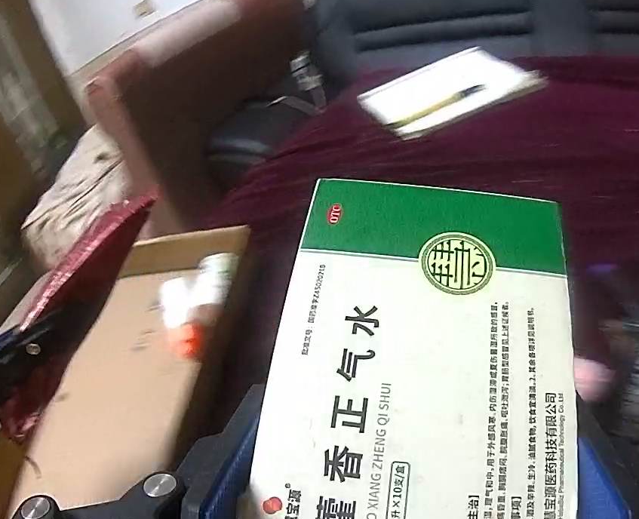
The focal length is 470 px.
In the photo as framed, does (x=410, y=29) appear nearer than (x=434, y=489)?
No

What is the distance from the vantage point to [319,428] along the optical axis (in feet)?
0.30

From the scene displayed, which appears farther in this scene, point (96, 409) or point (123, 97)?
point (123, 97)

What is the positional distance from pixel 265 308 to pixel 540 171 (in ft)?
0.89

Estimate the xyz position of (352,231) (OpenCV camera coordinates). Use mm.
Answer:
(8, -7, 116)

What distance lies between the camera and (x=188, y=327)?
0.34 m

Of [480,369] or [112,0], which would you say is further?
[112,0]

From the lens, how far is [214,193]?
5.096ft

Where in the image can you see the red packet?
(78,278)

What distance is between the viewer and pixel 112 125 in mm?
1274

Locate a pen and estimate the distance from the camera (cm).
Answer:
[456, 97], 53.5 cm

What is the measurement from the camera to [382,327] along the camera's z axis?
0.10 m

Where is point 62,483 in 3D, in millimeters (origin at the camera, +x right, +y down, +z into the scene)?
(-218, 175, 304)

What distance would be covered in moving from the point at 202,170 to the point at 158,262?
109.8cm

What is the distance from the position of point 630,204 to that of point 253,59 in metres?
1.52

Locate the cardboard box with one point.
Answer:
(131, 399)

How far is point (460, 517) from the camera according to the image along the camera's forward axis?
7.6 cm

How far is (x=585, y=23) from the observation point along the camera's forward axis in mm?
1067

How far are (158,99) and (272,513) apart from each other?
55.34 inches

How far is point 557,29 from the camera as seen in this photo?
3.674 feet
